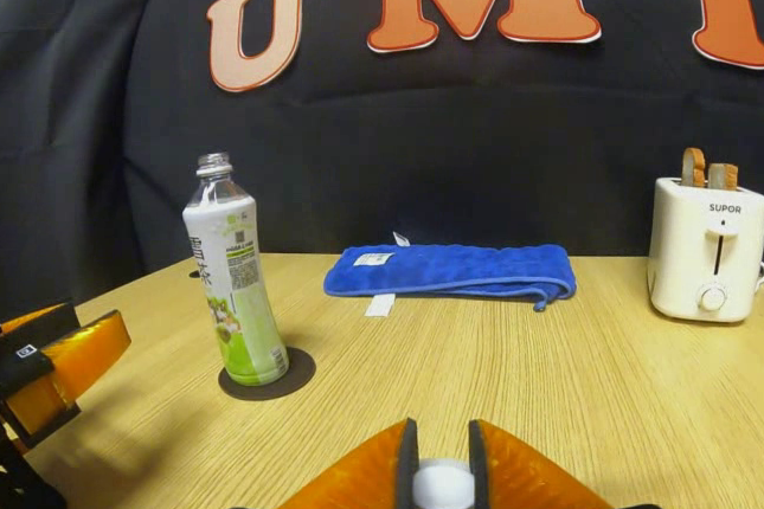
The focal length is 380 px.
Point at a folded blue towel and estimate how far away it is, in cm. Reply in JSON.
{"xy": [453, 271], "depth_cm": 50.5}
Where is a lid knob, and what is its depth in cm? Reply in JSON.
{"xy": [443, 487], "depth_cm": 10.1}
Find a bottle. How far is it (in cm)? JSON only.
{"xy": [233, 279], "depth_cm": 24.8}
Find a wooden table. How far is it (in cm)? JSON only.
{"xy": [624, 416], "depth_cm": 23.7}
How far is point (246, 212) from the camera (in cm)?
24.4
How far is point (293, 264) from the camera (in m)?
0.66
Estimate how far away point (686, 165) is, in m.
0.44
